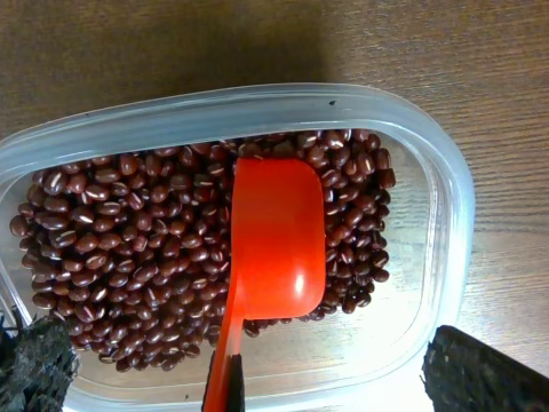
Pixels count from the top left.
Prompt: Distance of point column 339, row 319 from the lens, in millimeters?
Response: 225

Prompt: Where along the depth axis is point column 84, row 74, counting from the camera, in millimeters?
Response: 155

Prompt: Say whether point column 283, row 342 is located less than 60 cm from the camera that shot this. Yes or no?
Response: Yes.

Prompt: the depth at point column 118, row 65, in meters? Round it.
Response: 0.15

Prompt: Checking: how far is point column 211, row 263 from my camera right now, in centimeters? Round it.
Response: 14

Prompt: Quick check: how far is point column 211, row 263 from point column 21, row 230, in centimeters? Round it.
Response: 7

